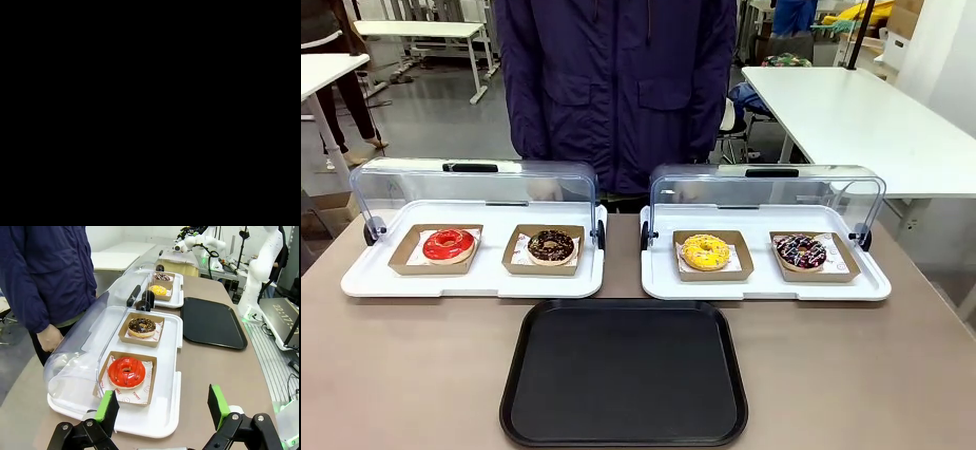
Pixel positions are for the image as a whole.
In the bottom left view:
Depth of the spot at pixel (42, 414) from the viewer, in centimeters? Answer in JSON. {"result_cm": 109.1}
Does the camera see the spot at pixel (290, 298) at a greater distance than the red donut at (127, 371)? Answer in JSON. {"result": true}
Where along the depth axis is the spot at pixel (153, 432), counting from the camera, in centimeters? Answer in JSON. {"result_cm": 30.8}
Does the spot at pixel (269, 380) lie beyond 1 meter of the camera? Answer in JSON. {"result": false}
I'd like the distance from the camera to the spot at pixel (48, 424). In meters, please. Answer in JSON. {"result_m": 0.311}
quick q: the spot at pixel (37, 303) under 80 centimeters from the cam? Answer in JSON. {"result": true}
